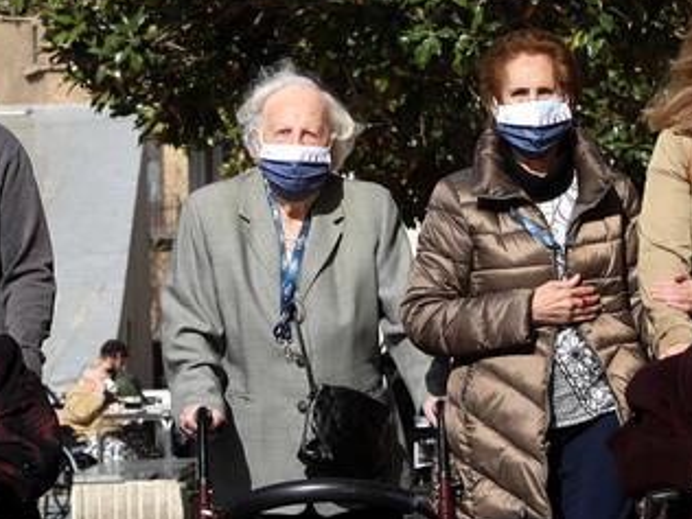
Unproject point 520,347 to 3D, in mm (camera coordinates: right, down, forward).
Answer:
(398, 200, 8955)

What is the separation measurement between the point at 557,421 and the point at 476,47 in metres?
15.7

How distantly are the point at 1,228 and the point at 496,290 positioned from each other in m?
1.26

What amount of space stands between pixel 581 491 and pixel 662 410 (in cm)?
48

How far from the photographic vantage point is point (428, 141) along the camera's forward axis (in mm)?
27198

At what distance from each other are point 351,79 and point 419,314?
1691cm

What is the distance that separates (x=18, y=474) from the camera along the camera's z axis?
28.1 ft

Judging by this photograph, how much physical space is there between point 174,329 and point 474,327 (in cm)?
79

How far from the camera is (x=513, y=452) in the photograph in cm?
895

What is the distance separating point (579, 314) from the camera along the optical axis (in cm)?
889

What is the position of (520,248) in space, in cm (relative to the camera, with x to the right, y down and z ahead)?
(40, -3, 909)

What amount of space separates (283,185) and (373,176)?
1875 cm

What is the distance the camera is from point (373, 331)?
30.7ft

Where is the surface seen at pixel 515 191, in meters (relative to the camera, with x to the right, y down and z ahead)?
(0.39, -0.16, 9.11)

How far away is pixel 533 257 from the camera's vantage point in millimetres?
9077

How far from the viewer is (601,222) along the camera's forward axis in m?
9.17

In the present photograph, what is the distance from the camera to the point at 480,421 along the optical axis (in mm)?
8983

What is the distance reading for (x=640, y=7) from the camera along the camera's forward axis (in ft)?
85.6
